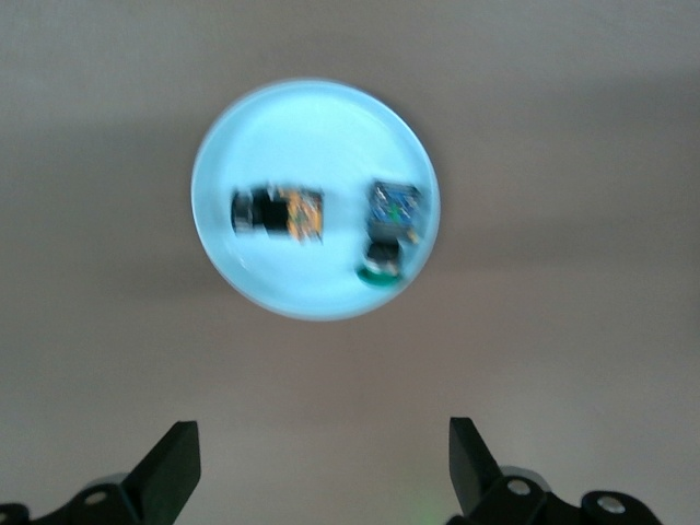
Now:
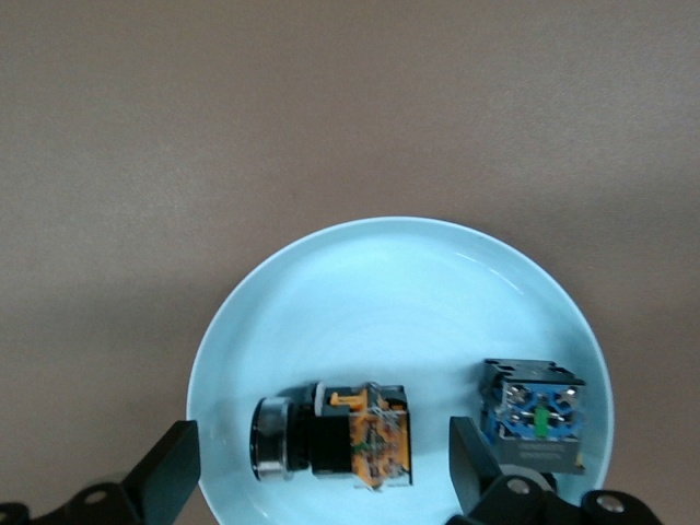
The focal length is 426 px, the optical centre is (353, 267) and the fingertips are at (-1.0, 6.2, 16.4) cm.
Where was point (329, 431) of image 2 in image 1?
[276, 208]
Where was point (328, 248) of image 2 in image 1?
[281, 97]
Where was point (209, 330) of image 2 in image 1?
[203, 144]
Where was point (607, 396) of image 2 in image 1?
[436, 206]
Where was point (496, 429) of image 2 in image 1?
[371, 216]
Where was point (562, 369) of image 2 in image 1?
[414, 187]
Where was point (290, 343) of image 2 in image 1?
[255, 157]
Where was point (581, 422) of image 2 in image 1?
[416, 217]
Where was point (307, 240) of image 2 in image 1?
[268, 90]
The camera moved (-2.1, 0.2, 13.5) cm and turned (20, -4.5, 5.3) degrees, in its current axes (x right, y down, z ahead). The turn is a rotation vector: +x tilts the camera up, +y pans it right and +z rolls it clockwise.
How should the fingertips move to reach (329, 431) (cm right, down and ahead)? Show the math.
Match in image 1: (276, 208)
Lens distortion: small
Corrected for the turn = (276, 208) rotated by (-20, 4.5, -5.3) degrees = (311, 364)
Disparity in y = 364 - 431 = -67 px
Pixels from centre = 364 - 267 = 97 px
Depth = (focal length * move down - pixels from centre * move ahead) / disparity = (426 * 0.2 - 97 * 13.5) / (-67) = (85.2 - 1309.5) / (-67) = -1224.3 / (-67) = 18.3 cm
Right of the camera = (x - centre x) * depth / focal length = (329 - 353) * 18.3 / 426 = -1.0 cm
Down from the camera = (y - centre y) * depth / focal length = (431 - 267) * 18.3 / 426 = 7.0 cm
Offset = (right, down, depth) - fingertips = (-1.0, 7.0, 18.3) - (-1.0, 6.2, 16.4) = (0.0, 0.8, 1.9) cm
Between the fingers? no
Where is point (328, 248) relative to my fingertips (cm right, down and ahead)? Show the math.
Match in image 1: (281, 97)
Lens distortion: small, but the parallax is too slight for a reliable depth
Depth by eye ≈ 18.7 cm
Right of the camera = (x - centre x) * depth / focal length = (328 - 353) * 18.7 / 426 = -1.1 cm
Down from the camera = (y - centre y) * depth / focal length = (248 - 267) * 18.7 / 426 = -0.8 cm
Offset = (right, down, depth) - fingertips = (-1.1, -0.8, 18.7) - (-1.0, 6.2, 16.4) = (-0.1, -7.0, 2.3) cm
Between the fingers? no
